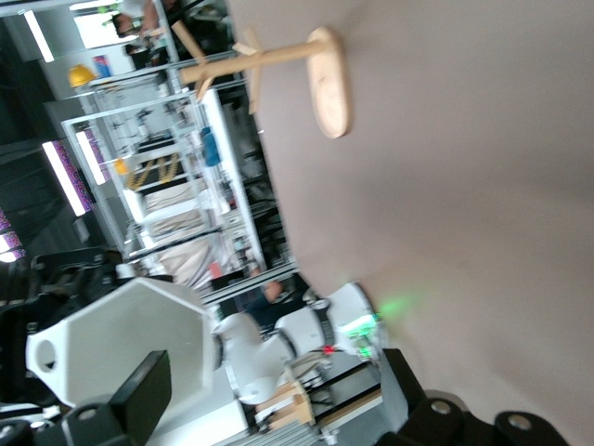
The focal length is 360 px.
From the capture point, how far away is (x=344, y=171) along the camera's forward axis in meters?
0.842

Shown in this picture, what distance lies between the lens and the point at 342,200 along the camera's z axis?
2.984 feet

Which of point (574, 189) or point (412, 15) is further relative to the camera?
point (412, 15)

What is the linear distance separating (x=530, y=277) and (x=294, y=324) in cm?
68.4

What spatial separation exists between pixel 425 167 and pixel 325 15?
37.2 centimetres

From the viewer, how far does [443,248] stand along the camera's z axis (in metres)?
0.589

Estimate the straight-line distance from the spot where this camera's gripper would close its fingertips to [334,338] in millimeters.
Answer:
895

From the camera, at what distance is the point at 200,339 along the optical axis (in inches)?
8.72

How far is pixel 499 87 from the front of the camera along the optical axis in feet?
1.295

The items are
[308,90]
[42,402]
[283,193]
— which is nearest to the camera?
[42,402]

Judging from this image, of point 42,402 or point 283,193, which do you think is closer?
point 42,402

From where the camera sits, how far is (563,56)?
32.4cm

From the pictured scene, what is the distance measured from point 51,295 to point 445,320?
1.974 ft

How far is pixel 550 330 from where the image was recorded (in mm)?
438

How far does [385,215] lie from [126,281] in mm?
536

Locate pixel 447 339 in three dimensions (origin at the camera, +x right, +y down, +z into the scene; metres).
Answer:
(0.276, 0.214, 0.664)

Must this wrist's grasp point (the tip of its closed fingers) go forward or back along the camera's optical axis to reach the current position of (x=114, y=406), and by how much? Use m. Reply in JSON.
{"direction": "back", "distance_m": 0.051}

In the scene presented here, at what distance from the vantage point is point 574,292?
390 millimetres

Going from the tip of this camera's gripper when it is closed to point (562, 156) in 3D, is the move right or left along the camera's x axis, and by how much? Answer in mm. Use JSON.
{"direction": "right", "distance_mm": 274}

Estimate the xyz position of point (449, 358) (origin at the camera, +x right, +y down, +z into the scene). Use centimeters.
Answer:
(28.6, 25.4, 67.8)

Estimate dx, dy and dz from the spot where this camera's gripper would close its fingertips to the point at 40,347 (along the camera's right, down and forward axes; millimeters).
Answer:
(-141, 12, 45)

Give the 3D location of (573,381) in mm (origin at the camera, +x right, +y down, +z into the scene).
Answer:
(331, 190, 431)

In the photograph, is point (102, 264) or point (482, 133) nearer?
point (102, 264)

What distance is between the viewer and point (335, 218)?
1.001 meters

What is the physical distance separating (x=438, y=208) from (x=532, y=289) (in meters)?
0.177

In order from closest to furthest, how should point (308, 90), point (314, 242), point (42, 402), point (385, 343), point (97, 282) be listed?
point (42, 402) → point (97, 282) → point (308, 90) → point (385, 343) → point (314, 242)

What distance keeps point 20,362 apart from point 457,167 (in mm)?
518
